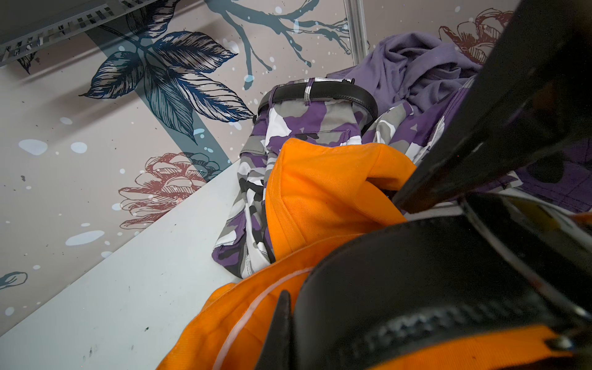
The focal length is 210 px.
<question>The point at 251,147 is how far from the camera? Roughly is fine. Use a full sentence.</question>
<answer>The point at 251,147 has a depth from the camera of 503 mm.</answer>
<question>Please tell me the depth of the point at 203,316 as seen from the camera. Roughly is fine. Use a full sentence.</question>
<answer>In this image, the depth of the point at 203,316 is roughly 180 mm.</answer>
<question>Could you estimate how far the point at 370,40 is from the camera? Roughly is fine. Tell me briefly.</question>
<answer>The depth of the point at 370,40 is 698 mm.</answer>
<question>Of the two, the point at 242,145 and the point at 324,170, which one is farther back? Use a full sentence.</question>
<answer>Depth comparison of the point at 242,145 and the point at 324,170: the farther is the point at 242,145.</answer>
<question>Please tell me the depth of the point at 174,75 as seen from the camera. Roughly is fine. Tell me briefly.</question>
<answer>The depth of the point at 174,75 is 487 mm.</answer>
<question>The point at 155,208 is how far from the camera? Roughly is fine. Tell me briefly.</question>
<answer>The depth of the point at 155,208 is 547 mm.</answer>
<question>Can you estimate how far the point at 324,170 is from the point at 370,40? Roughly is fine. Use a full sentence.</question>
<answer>The distance separating the point at 370,40 and the point at 324,170 is roughly 639 mm.</answer>
